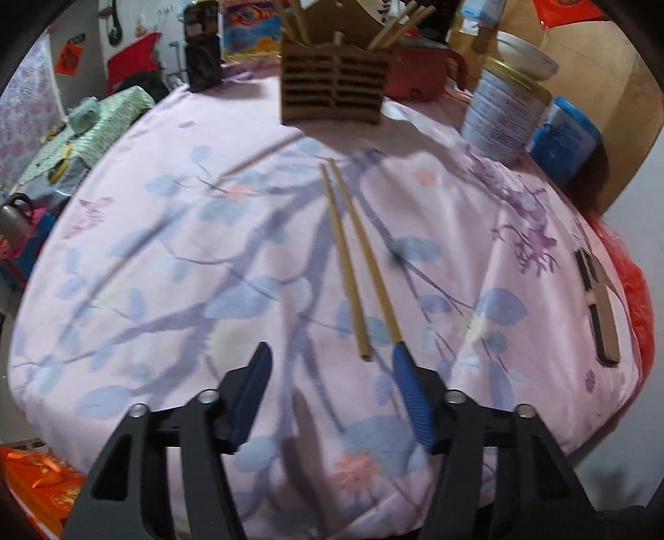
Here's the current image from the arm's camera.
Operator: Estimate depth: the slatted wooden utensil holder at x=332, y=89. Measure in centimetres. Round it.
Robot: 26 centimetres
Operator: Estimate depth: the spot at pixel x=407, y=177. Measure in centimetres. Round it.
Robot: 26 centimetres
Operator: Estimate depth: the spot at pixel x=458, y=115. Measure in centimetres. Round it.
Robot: 39 centimetres
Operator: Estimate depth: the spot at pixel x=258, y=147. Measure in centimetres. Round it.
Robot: 25 centimetres
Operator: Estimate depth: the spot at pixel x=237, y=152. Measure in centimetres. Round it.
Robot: 25 centimetres
